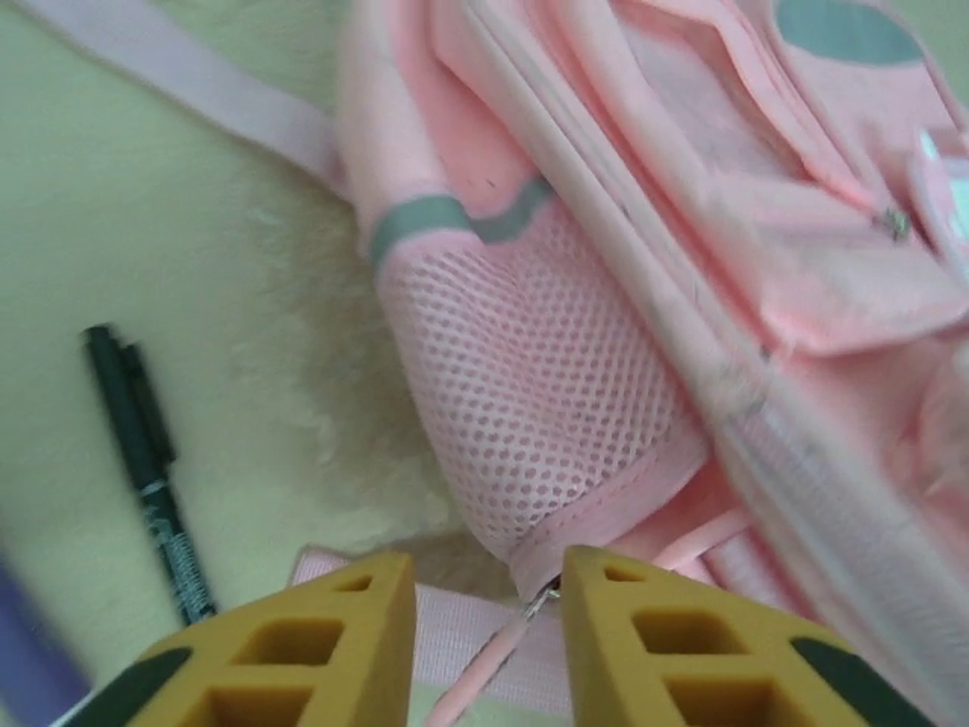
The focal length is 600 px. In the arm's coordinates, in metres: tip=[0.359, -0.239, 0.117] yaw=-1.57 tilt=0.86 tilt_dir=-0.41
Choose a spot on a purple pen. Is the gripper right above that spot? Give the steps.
Purple pen: at (41, 682)
Going straight down, the gripper lands at: (352, 569)
Gap right in the picture ≈ -0.074 m
Gap up in the picture ≈ -0.025 m
Picture right, in the arm's axes = (cos(yaw), sin(yaw)) = (cos(-1.57), sin(-1.57)) = (0.001, -1.000)
Picture up, in the arm's axes = (-sin(yaw), cos(yaw)) = (1.000, 0.001)
Move = gap right * picture right + gap up * picture up = -0.074 * (0.001, -1.000) + (-0.025) * (1.000, 0.001) = (-0.025, 0.074) m
Target = tip + move = (0.359, -0.239) + (-0.025, 0.074) = (0.334, -0.165) m
Distance to move = sqrt((-0.025)^2 + 0.074^2) = 0.078 m
Lined up (within 0.02 m)? 0.078 >= 0.02, so no
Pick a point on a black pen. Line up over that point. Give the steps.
Black pen: at (143, 439)
Going straight down, the gripper lands at: (352, 569)
Gap right in the picture ≈ -0.062 m
Gap up in the picture ≈ 0.034 m
Picture right, in the arm's axes = (cos(yaw), sin(yaw)) = (cos(-1.57), sin(-1.57)) = (0.001, -1.000)
Picture up, in the arm's axes = (-sin(yaw), cos(yaw)) = (1.000, 0.001)
Move = gap right * picture right + gap up * picture up = -0.062 * (0.001, -1.000) + 0.034 * (1.000, 0.001) = (0.034, 0.062) m
Target = tip + move = (0.359, -0.239) + (0.034, 0.062) = (0.393, -0.177) m
Distance to move = sqrt(0.034^2 + 0.062^2) = 0.071 m
Lined up already (within 0.02 m)? 0.071 >= 0.02, so no
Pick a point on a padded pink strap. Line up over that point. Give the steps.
Padded pink strap: at (129, 34)
Going straight down, the gripper lands at: (352, 569)
Gap right in the picture ≈ -0.086 m
Gap up in the picture ≈ 0.163 m
Picture right, in the arm's axes = (cos(yaw), sin(yaw)) = (cos(-1.57), sin(-1.57)) = (0.001, -1.000)
Picture up, in the arm's axes = (-sin(yaw), cos(yaw)) = (1.000, 0.001)
Move = gap right * picture right + gap up * picture up = -0.086 * (0.001, -1.000) + 0.163 * (1.000, 0.001) = (0.163, 0.086) m
Target = tip + move = (0.359, -0.239) + (0.163, 0.086) = (0.522, -0.153) m
Distance to move = sqrt(0.163^2 + 0.086^2) = 0.184 m
Lined up already (within 0.02 m)? 0.184 >= 0.02, so no
